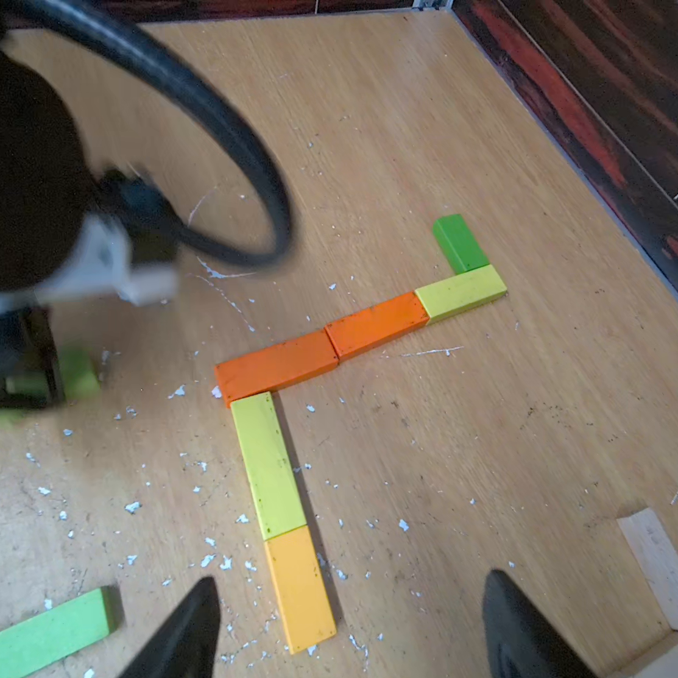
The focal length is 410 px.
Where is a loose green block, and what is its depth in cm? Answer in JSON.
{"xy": [27, 645], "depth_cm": 21.6}
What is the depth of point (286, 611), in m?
0.244
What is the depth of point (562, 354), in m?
0.384
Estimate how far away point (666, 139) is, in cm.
43.4
